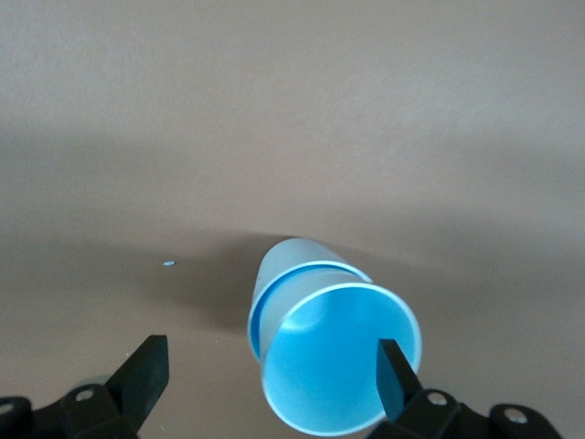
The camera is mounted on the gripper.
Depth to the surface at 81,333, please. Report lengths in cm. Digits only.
26.0
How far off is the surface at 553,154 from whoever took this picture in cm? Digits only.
27.8
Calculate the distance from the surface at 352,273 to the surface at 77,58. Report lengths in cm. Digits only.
21.3
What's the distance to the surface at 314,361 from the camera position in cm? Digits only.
21.7
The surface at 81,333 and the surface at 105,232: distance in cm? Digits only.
8.0
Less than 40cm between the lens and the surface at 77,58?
Yes
